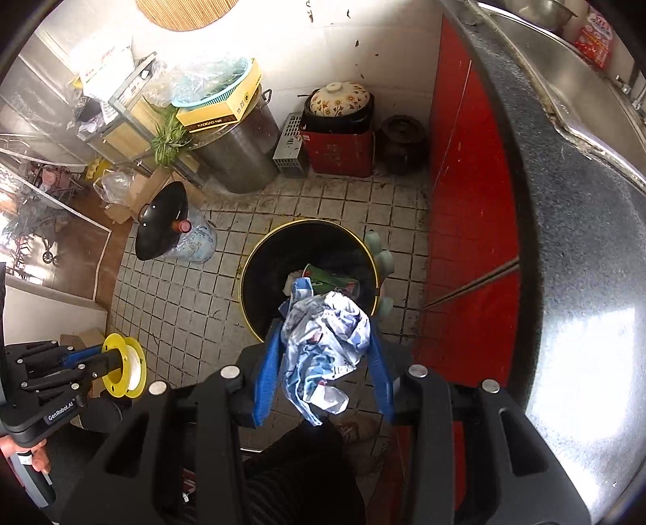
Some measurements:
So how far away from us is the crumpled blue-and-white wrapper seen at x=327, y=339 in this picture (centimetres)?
I'd say 9.7 centimetres.
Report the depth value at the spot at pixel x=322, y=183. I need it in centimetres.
It's about 104.4 centimetres away.
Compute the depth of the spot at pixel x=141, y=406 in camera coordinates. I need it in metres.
About 0.051 metres.
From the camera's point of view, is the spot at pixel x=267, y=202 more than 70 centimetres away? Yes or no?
yes
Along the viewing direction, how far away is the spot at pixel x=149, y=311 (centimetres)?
I'd say 107.8 centimetres.
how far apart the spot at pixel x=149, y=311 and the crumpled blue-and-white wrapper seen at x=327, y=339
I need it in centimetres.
About 137.8 centimetres.
